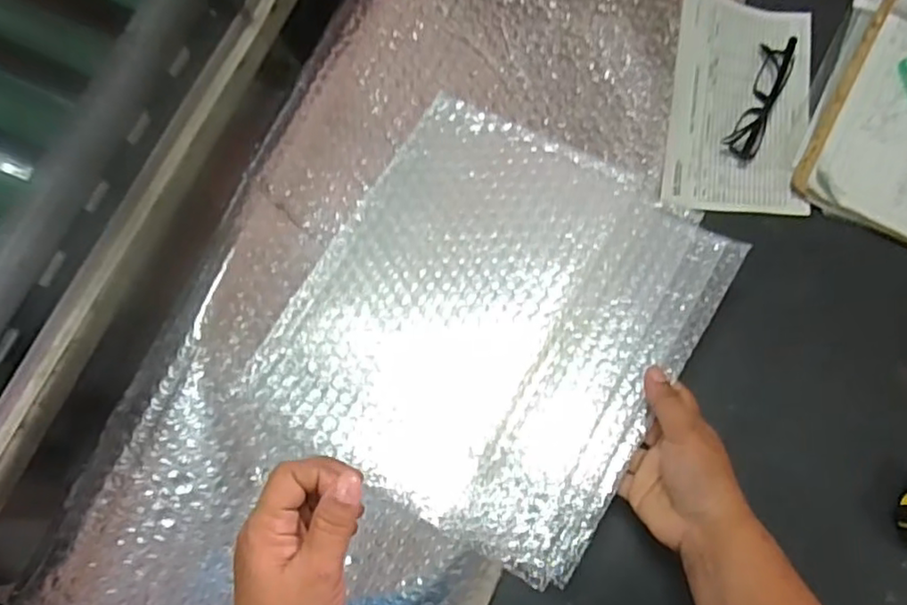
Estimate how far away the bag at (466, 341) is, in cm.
48.3
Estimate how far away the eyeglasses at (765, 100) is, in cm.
60.1
